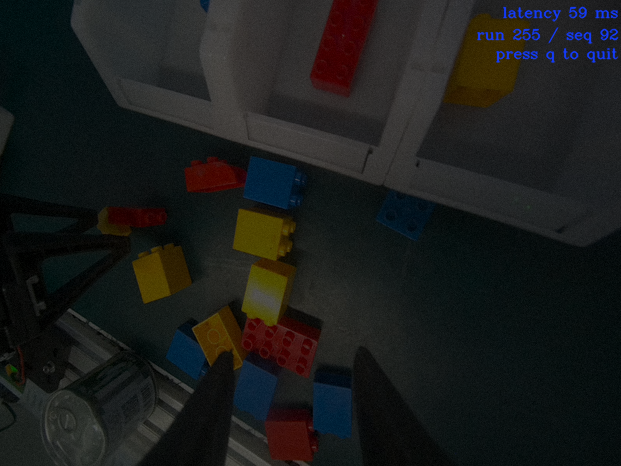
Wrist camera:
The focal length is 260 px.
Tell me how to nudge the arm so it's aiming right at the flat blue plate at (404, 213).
3.5 inches right, 0.1 inches up

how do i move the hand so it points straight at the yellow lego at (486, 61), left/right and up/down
5.0 inches right, 3.7 inches up

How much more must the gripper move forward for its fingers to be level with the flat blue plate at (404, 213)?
4.4 inches

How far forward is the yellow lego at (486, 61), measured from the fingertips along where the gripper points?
4.9 inches

